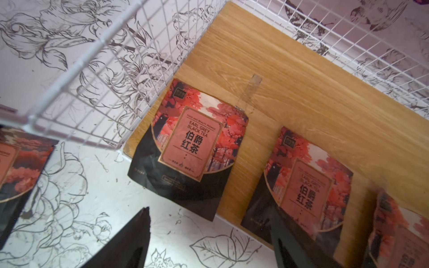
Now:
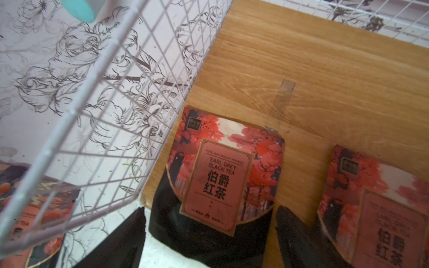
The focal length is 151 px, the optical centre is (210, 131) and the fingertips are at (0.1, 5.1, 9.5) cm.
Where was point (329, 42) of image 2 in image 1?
[290, 54]
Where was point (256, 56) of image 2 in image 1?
[236, 52]
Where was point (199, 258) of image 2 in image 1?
[169, 197]
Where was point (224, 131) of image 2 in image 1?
[203, 103]
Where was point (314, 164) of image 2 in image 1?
[266, 138]
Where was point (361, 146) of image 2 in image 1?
[299, 131]
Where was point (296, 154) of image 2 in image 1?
[255, 130]
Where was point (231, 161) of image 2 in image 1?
[206, 126]
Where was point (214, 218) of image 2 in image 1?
[186, 167]
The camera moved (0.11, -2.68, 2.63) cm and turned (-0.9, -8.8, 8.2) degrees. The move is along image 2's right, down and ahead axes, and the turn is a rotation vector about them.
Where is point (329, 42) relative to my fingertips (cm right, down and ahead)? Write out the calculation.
In image 1: (290, 54)
Lens distortion: small
Without the rotation = (290, 54) rotated by (0.9, 8.8, -8.2) degrees = (310, 30)
Disparity in x = 310 - 329 = -19 px
Pixels from centre = 310 - 210 = 100 px
Depth = (focal length · move right - pixels from centre · move ahead) / disparity = (151 · 0.11 - 100 · 2.63) / (-19) = (16.61 - 263) / (-19) = -246.39 / (-19) = 13.0 cm
Right of the camera ≈ 10.3 cm
Down from the camera ≈ -7.2 cm
From the fingertips = (right, down, depth) - fingertips = (10.3, -7.2, 13.0) - (0.1, 5.1, 9.5) = (10.2, -12.3, 3.5) cm
If I closed now, would that point be between the fingertips? no
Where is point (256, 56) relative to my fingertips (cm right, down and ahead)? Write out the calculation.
In image 1: (236, 52)
Lens distortion: small, but non-square pixels can throw off triangulation
Depth ≈ 13.0 cm
Right of the camera ≈ 4.0 cm
Down from the camera ≈ -6.0 cm
From the fingertips = (right, down, depth) - fingertips = (4.0, -6.0, 13.0) - (0.1, 5.1, 9.5) = (3.9, -11.1, 3.5) cm
If I closed now, would that point be between the fingertips? no
